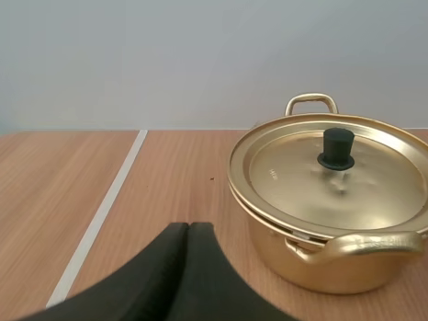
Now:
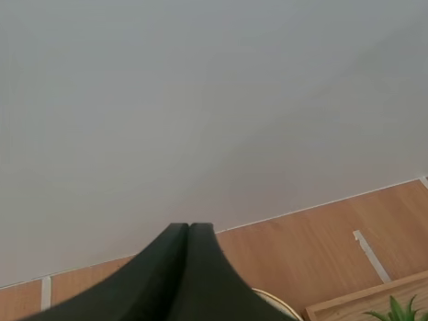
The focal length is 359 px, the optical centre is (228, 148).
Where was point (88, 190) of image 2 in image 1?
[209, 3]
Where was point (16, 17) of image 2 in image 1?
out of view
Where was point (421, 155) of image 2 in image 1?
out of view
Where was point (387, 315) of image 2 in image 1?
out of view
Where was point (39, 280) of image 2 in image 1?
[135, 132]
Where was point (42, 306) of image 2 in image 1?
[132, 146]
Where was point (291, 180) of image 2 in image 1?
[419, 64]
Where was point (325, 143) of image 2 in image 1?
out of view
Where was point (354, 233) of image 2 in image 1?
out of view
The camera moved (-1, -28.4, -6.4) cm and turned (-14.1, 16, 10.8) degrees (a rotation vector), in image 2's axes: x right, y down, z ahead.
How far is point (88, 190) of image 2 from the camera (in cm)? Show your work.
Match in image 1: (209, 3)
Lens distortion: small
Corrected for the turn = (209, 3) rotated by (14.1, -16, -10.8) degrees = (49, -111)
Disparity in y = -111 - 190 = -301 px
Pixels from centre = -111 - 148 = -259 px
Depth = (focal length * move down - pixels from centre * move ahead) / disparity = (359 * (-28.4) - (-259) * (-6.4)) / (-301) = (-10195.6 - 1657.6) / (-301) = -11853.2 / (-301) = 39.4 cm
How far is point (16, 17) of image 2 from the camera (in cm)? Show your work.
Match in image 1: out of view, so can't triangulate
Depth: about 24.1 cm
